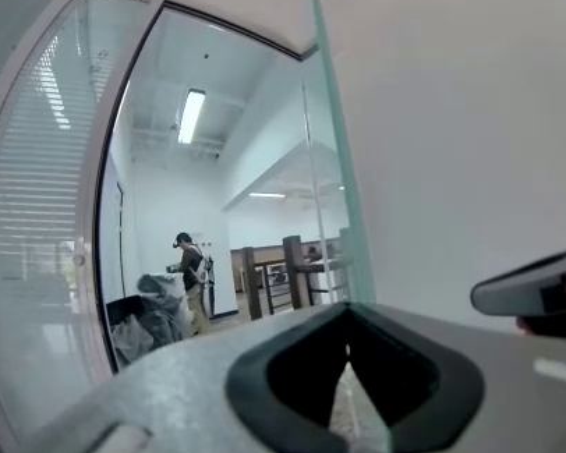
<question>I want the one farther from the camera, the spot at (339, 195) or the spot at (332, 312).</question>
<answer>spot at (339, 195)</answer>
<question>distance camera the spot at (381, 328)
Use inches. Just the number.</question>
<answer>3.0</answer>
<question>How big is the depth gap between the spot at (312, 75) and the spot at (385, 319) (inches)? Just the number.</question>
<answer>36.8</answer>
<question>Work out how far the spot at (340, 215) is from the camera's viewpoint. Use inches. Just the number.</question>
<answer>38.2</answer>
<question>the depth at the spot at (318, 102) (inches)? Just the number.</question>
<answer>40.1</answer>
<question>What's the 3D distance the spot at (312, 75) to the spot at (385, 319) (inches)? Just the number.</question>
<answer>51.1</answer>
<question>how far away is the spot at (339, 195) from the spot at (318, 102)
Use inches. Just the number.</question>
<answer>21.3</answer>
